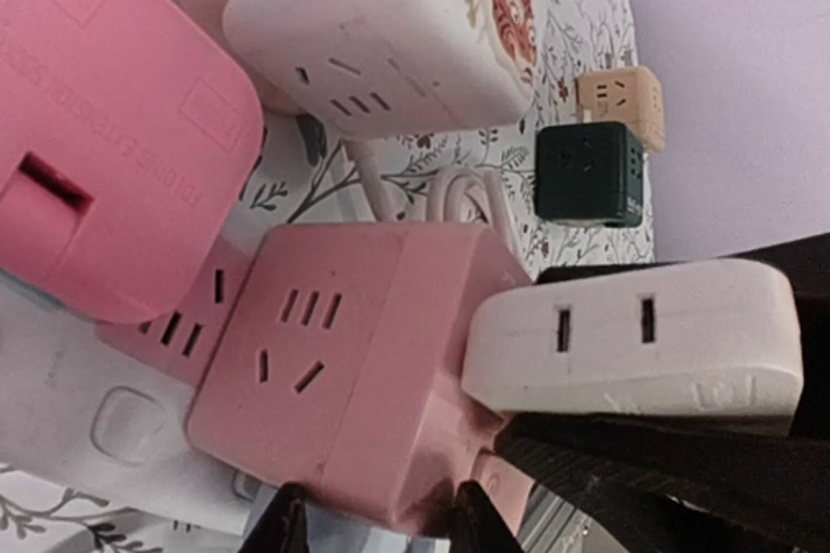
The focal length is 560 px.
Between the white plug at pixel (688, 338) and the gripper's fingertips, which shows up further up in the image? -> the white plug at pixel (688, 338)
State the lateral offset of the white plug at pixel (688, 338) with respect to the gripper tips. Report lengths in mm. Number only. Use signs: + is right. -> 46
